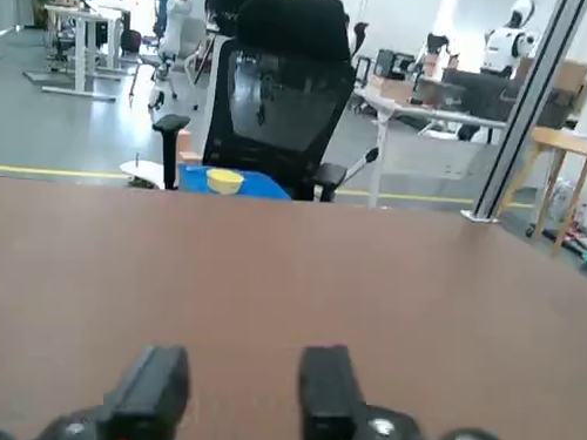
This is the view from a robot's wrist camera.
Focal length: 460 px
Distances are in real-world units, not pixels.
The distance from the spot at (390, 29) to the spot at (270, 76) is 4.4 m.
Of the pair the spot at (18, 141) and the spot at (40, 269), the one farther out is the spot at (18, 141).
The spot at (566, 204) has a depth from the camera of 3.3 m.
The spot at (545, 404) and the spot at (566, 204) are 3.3 m apart.
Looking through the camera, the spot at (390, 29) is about 5.4 m away.
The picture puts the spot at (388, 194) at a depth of 3.4 m.
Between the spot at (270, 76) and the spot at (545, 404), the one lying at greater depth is the spot at (270, 76).
